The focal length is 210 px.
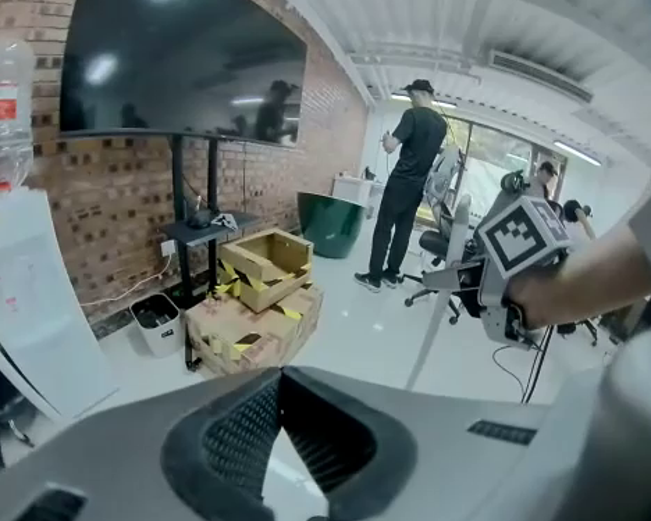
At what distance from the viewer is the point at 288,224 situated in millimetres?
2545

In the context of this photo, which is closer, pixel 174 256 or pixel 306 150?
pixel 174 256

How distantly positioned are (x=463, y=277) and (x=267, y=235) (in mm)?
1064

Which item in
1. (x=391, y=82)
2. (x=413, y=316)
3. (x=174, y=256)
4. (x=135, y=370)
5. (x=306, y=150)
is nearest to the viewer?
(x=135, y=370)

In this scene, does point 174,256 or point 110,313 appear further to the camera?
point 174,256

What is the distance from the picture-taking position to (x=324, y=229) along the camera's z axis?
210.7 centimetres

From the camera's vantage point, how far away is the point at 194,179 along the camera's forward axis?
3.699 ft

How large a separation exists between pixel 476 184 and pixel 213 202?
5709 millimetres

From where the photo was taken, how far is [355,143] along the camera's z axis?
4139 millimetres

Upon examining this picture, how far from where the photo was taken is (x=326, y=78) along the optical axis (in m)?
2.22

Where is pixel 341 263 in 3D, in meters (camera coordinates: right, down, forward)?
(0.179, 0.031, 2.348)

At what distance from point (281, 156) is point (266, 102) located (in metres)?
1.03

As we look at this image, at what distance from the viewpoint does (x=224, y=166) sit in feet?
4.34

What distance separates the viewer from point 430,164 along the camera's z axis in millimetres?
1542

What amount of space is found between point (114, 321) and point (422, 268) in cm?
309.9

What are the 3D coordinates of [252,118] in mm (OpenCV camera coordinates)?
(-350, -734, 907)

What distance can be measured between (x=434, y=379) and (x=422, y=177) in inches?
56.93

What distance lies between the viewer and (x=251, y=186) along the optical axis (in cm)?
168.2

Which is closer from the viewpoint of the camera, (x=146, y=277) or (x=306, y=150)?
(x=146, y=277)

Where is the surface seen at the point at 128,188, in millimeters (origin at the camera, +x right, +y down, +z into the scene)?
(-982, -377, 750)

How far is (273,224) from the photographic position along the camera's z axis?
7.283 ft

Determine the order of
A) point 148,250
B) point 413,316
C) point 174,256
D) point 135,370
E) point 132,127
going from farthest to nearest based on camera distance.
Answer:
point 413,316, point 174,256, point 148,250, point 135,370, point 132,127

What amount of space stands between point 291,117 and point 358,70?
327.6 cm
